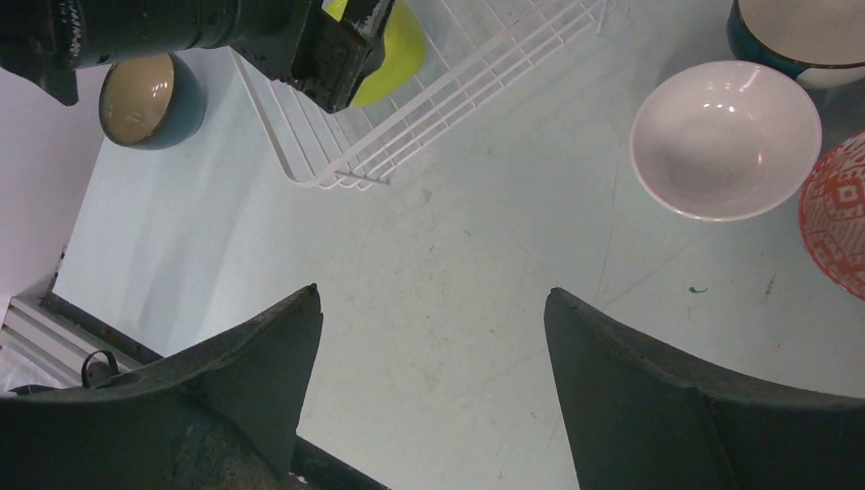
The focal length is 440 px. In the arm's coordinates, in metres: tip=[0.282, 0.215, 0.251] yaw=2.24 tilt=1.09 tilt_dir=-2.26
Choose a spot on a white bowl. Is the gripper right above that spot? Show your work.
White bowl: pixel (728, 130)
Where the gripper would land: (539, 307)
Offset right in the picture ≈ 0.148 m
Offset up in the picture ≈ 0.134 m
Picture right, in the arm's axes = (cos(yaw), sin(yaw)) = (cos(2.24), sin(2.24)) = (-0.620, 0.784)
Picture up, in the arm's axes = (-sin(yaw), cos(yaw)) = (-0.784, -0.620)
Move = offset right × picture right + offset up × picture up = 0.148 × (-0.620, 0.784) + 0.134 × (-0.784, -0.620) = (-0.197, 0.033) m
New position = tip + move = (0.282, 0.215) + (-0.197, 0.033) = (0.085, 0.248) m
Distance to move = √((-0.197)² + 0.033²) = 0.200 m
Lined up (within 0.02 m)? 0.200 ≥ 0.02, so no
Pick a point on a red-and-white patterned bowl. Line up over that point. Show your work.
Red-and-white patterned bowl: pixel (833, 194)
Where the gripper would land: (539, 307)
Offset right in the picture ≈ 0.187 m
Offset up in the picture ≈ 0.067 m
Picture right, in the arm's axes = (cos(yaw), sin(yaw)) = (cos(2.24), sin(2.24)) = (-0.620, 0.784)
Picture up, in the arm's axes = (-sin(yaw), cos(yaw)) = (-0.784, -0.620)
Move = offset right × picture right + offset up × picture up = 0.187 × (-0.620, 0.784) + 0.067 × (-0.784, -0.620) = (-0.168, 0.105) m
New position = tip + move = (0.282, 0.215) + (-0.168, 0.105) = (0.114, 0.320) m
Distance to move = √((-0.168)² + 0.105²) = 0.198 m
Already lined up (within 0.02 m)? 0.198 ≥ 0.02, so no
